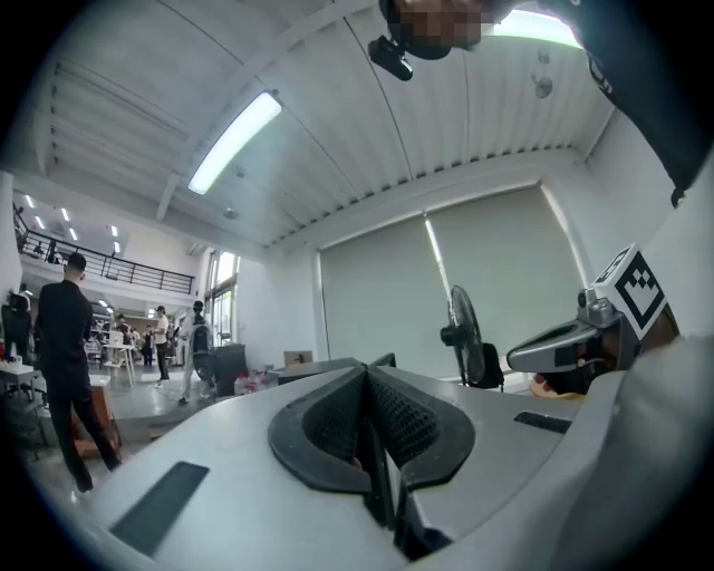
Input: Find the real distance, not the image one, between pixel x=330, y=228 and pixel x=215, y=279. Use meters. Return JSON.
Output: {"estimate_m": 4.85}
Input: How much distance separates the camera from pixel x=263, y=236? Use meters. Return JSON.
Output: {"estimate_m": 2.62}
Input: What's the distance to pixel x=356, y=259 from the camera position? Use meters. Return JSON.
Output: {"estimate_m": 2.45}
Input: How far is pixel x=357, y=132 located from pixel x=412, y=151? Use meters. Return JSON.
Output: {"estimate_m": 0.64}
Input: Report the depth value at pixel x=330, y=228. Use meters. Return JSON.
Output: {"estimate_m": 2.39}
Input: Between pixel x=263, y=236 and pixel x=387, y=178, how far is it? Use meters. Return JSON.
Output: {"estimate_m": 2.18}
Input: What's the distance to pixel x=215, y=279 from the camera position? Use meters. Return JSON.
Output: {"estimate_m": 4.53}
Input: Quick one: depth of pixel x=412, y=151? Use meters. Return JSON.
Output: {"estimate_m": 1.51}
